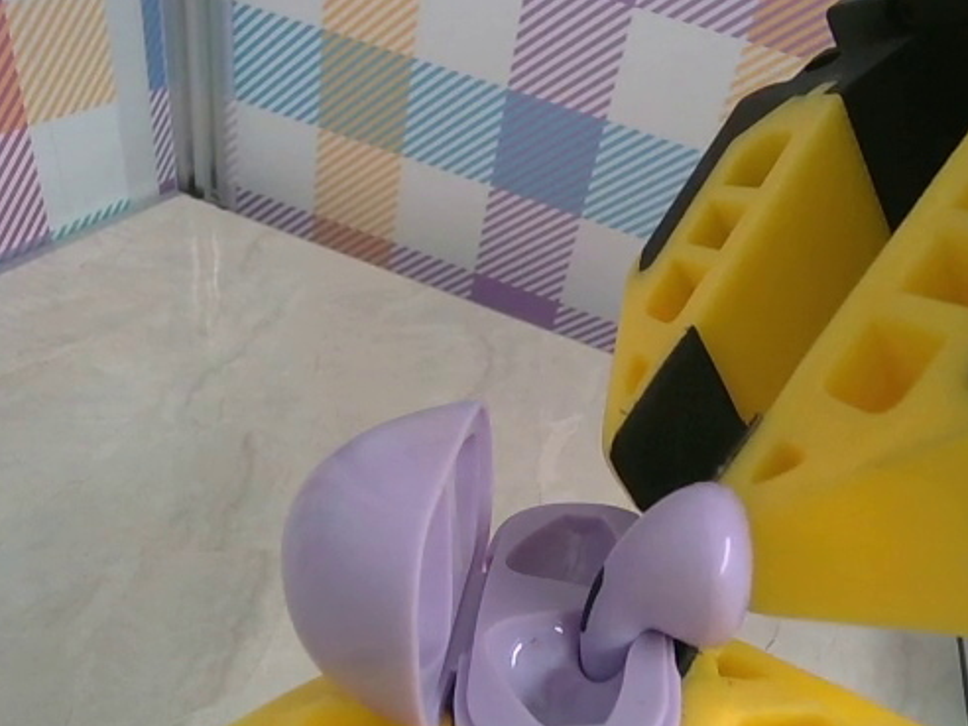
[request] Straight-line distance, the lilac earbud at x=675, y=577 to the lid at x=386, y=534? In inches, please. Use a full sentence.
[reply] In the real scene, the lilac earbud at x=675, y=577 and the lid at x=386, y=534 are separated by 1.0 in, point to point.
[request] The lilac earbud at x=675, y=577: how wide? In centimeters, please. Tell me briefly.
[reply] The width of the lilac earbud at x=675, y=577 is 1.1 cm.
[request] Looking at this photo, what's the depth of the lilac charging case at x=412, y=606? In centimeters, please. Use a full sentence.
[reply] From the viewpoint of this photo, the lilac charging case at x=412, y=606 is 6.1 cm away.
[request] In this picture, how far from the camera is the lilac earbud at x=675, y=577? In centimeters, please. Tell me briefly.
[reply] The lilac earbud at x=675, y=577 sits 6.6 cm from the camera.
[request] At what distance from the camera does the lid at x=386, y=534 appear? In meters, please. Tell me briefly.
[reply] The lid at x=386, y=534 is at a depth of 0.064 m.
